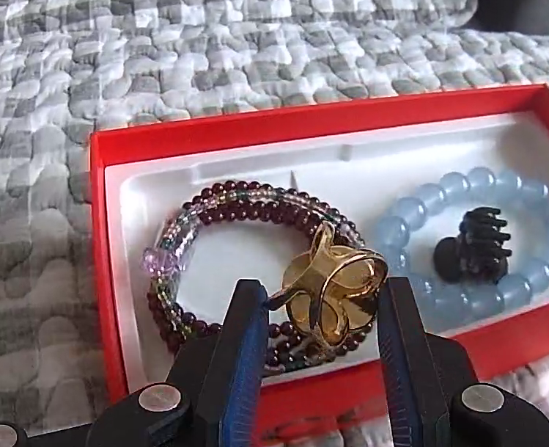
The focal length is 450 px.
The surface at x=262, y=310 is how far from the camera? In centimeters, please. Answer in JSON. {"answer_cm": 11.5}
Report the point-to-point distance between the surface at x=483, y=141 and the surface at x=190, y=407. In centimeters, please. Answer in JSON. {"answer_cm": 16.2}
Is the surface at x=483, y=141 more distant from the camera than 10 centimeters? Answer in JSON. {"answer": true}
